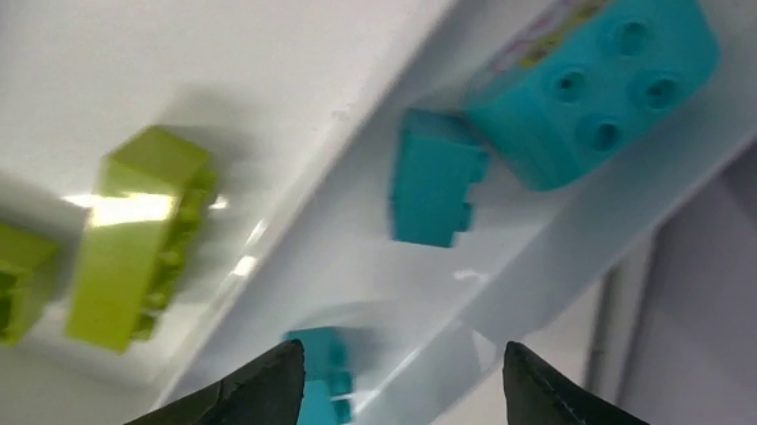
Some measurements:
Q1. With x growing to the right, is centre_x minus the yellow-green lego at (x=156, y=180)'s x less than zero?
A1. no

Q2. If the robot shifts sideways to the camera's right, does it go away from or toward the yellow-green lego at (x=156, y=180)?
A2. away from

